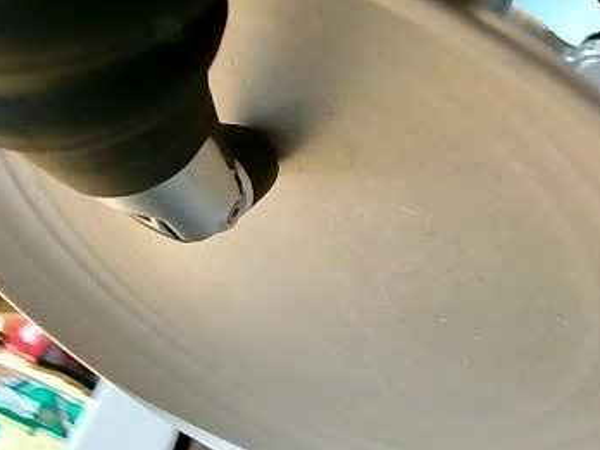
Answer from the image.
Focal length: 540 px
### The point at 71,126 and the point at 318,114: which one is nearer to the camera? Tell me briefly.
Closer: the point at 71,126

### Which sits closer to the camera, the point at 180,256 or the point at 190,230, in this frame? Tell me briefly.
The point at 190,230, I think.

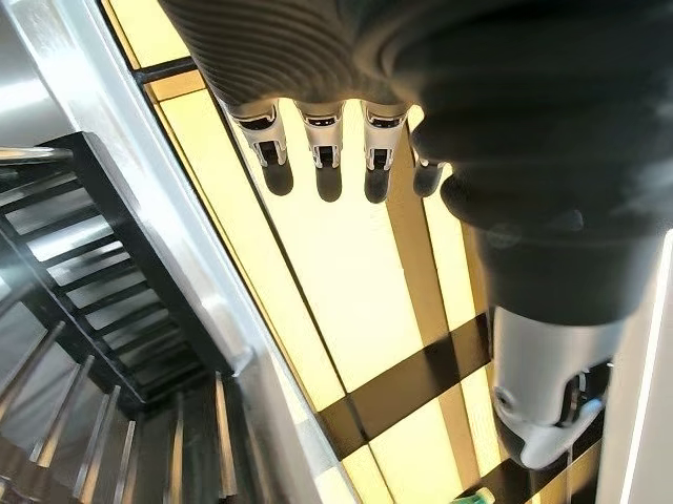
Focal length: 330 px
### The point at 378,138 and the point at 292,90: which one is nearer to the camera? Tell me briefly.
Closer: the point at 292,90

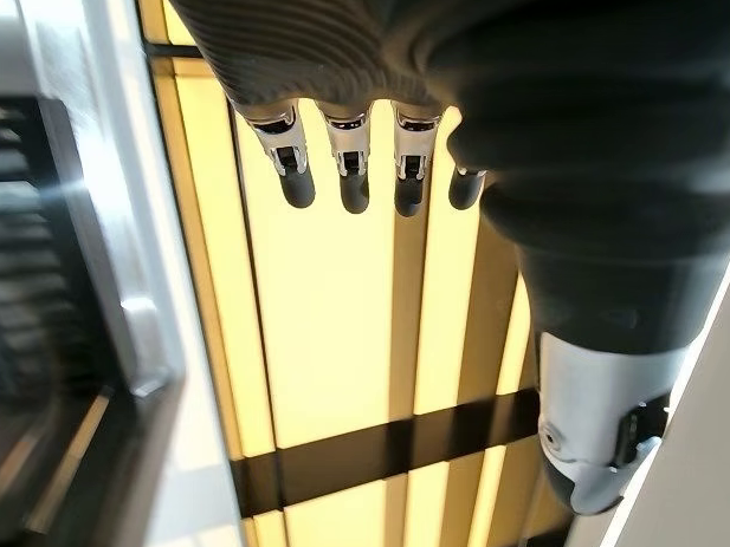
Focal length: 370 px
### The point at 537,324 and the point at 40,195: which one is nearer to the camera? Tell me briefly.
Closer: the point at 537,324

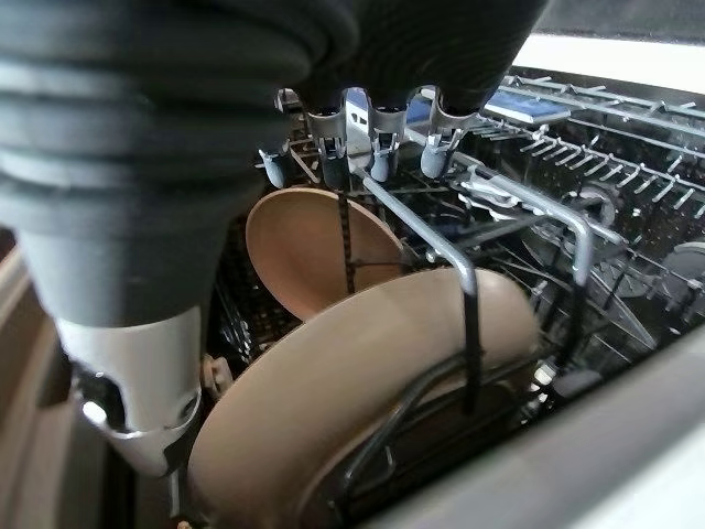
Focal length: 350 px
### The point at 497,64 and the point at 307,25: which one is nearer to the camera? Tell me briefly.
Closer: the point at 307,25

